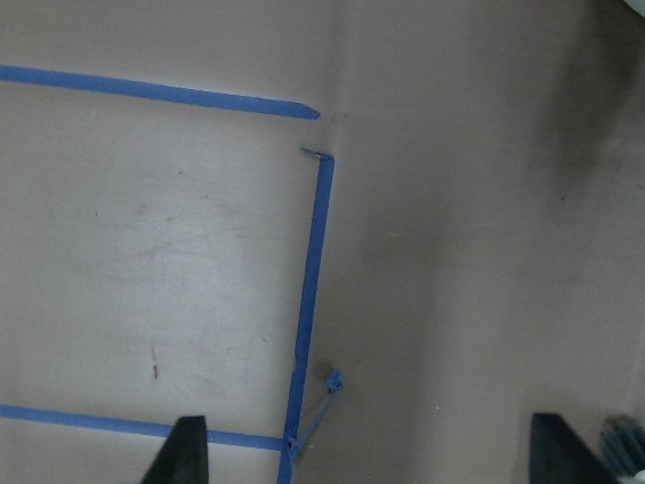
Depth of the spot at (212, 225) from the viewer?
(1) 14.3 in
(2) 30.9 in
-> 1
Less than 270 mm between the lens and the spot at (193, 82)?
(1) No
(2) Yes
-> 1
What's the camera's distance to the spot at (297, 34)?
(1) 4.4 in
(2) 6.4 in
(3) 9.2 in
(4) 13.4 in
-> 4
